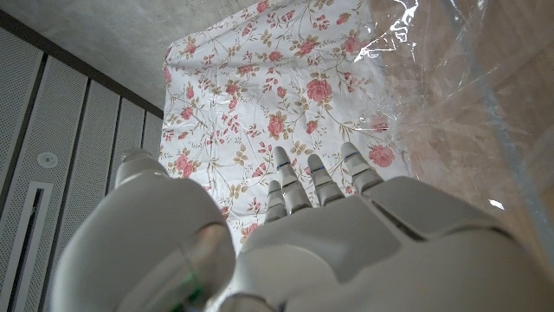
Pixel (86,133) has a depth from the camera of 1177 mm.
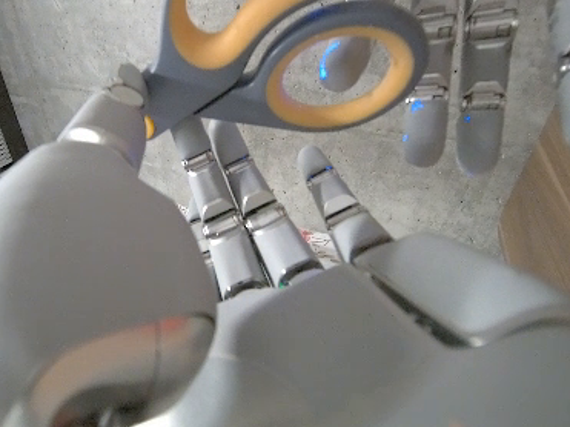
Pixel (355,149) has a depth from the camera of 855 mm.
